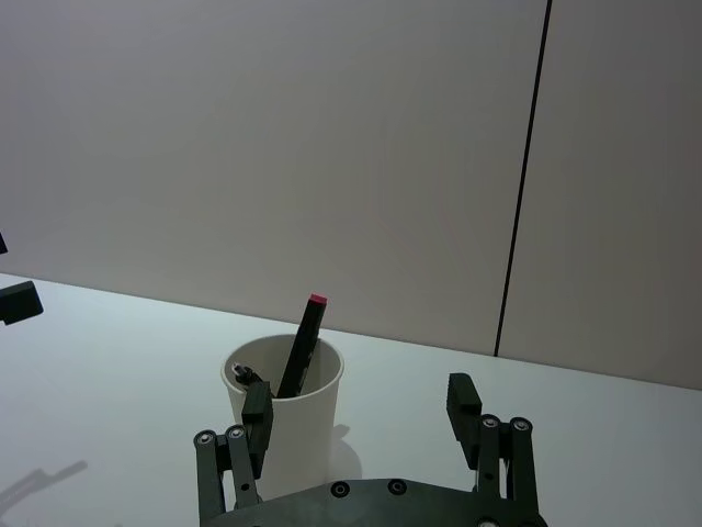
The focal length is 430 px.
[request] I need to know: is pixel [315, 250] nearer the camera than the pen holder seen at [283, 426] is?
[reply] no
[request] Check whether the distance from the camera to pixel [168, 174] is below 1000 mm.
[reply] yes
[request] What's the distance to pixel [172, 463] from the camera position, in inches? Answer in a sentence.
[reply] The estimated depth of pixel [172, 463] from the camera is 15 in.
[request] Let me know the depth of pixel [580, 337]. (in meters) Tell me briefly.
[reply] Along the camera's viewing axis, pixel [580, 337] is 0.51 m out.
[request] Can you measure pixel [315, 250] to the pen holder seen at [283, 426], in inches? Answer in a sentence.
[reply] In the real scene, pixel [315, 250] and the pen holder seen at [283, 426] are separated by 12 in, point to point.
